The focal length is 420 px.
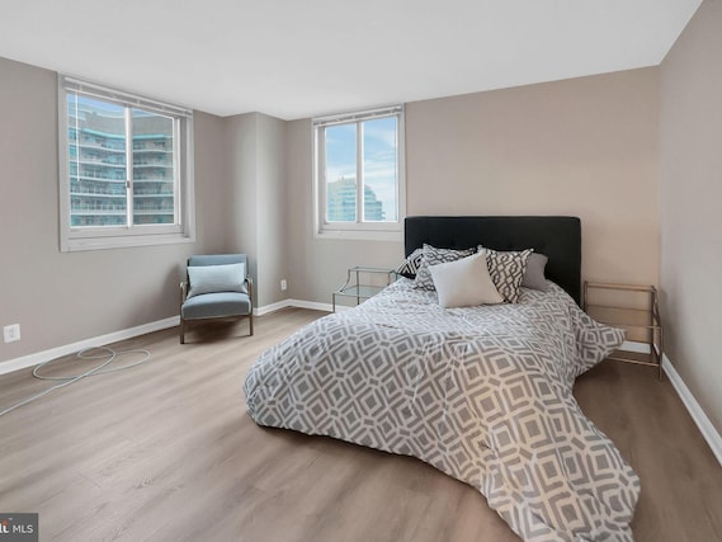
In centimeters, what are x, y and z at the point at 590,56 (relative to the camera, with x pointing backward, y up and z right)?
(-323, 164, 175)

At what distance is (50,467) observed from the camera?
2.02 metres

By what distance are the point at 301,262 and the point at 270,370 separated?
119 inches

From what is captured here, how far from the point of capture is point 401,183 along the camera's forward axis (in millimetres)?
4560

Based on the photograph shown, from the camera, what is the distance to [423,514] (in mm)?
1699

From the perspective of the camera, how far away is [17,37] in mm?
2822

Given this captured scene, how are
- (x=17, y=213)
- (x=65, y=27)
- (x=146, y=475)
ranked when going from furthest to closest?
(x=17, y=213) → (x=65, y=27) → (x=146, y=475)

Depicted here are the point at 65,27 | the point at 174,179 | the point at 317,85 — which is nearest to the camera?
the point at 65,27

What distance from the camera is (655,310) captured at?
3346 mm

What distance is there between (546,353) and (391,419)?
2.72 feet

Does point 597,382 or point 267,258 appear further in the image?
point 267,258

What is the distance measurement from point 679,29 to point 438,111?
78.9 inches

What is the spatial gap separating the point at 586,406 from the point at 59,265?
4.20m

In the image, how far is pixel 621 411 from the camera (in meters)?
2.59

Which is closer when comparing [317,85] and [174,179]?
[317,85]

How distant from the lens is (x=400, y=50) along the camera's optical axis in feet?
10.2

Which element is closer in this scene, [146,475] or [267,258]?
[146,475]

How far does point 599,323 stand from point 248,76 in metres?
3.67

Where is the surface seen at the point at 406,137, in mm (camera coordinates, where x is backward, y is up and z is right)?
(-4502, 1426, 487)

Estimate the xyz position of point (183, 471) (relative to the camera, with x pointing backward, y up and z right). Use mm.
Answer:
(-1995, -956, -848)

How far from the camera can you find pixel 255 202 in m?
4.91

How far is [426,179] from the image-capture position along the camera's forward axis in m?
4.43

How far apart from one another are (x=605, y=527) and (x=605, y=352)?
1.85 m
